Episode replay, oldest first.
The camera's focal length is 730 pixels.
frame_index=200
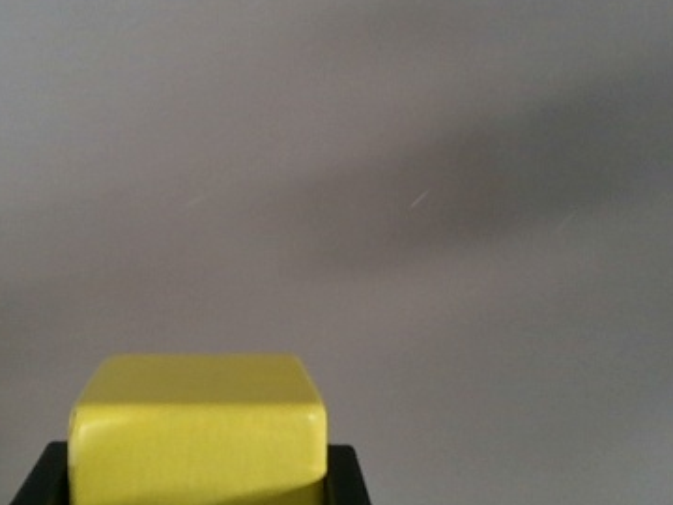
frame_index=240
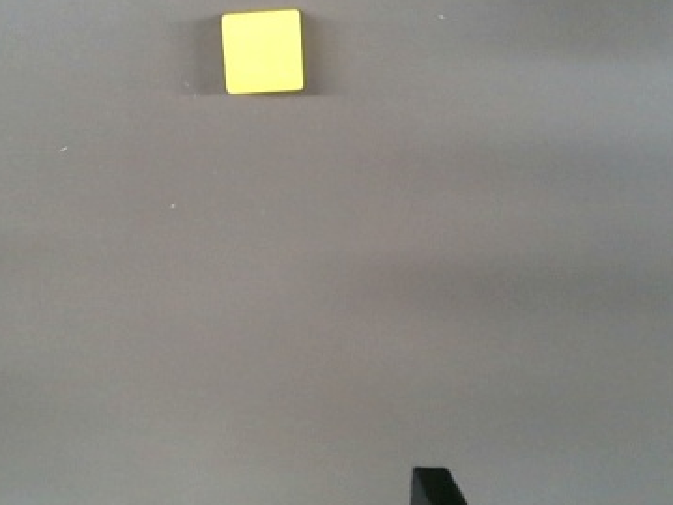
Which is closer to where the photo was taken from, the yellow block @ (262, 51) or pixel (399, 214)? The yellow block @ (262, 51) sits closer.
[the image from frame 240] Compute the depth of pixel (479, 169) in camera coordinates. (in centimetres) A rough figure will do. Around 54 centimetres.
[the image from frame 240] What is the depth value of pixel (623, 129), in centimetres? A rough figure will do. Close to 54 centimetres.
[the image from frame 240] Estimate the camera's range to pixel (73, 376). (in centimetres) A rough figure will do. It's roughly 57 centimetres from the lens.
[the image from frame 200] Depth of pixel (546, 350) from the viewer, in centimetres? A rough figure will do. Depth: 48 centimetres.
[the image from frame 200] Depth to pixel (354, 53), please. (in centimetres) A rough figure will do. Looks like 39 centimetres.
